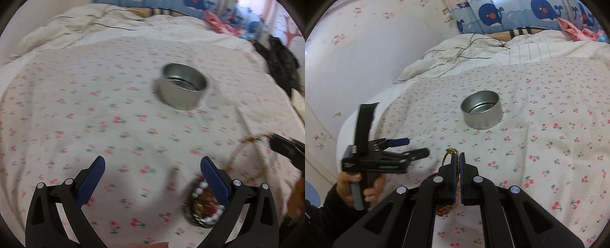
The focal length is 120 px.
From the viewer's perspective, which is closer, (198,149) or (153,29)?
(198,149)

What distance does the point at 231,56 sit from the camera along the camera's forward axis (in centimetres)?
39.3

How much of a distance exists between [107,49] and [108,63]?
11.8cm

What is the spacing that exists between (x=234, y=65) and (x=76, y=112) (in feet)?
1.84

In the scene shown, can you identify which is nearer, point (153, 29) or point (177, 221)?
point (177, 221)

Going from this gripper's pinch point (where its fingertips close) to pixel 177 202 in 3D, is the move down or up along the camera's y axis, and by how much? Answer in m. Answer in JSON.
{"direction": "down", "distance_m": 0.068}

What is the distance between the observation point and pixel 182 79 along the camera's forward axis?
0.840ft

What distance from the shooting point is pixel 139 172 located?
14.8 cm

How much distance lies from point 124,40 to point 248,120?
0.48 metres

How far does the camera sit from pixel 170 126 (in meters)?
0.19

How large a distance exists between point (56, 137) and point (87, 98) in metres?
0.10

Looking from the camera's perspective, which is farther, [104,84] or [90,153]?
[104,84]

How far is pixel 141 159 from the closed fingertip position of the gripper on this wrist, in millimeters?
33

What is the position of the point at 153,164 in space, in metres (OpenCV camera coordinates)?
(0.003, 0.055, 0.155)

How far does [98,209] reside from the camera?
0.359 ft

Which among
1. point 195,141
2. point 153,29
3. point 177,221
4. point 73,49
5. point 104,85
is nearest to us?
point 177,221

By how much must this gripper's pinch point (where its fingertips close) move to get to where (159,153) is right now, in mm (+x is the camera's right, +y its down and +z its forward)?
(12, 5, 31)

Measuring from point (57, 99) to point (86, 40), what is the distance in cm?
39.8

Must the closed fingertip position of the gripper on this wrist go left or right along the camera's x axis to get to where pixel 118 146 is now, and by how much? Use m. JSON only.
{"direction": "left", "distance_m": 0.047}

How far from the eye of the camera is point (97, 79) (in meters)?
0.22

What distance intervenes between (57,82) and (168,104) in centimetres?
28.0

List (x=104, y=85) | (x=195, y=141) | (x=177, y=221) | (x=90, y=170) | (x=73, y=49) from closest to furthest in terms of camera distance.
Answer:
(x=90, y=170) → (x=177, y=221) → (x=195, y=141) → (x=104, y=85) → (x=73, y=49)

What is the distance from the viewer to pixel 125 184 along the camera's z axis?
0.452 feet

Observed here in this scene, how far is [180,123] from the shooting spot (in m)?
0.19

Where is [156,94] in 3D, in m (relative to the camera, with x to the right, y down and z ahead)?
(0.009, -0.059, 0.229)

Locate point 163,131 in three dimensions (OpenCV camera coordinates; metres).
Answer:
(0.018, 0.011, 0.179)

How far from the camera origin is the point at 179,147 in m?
0.17
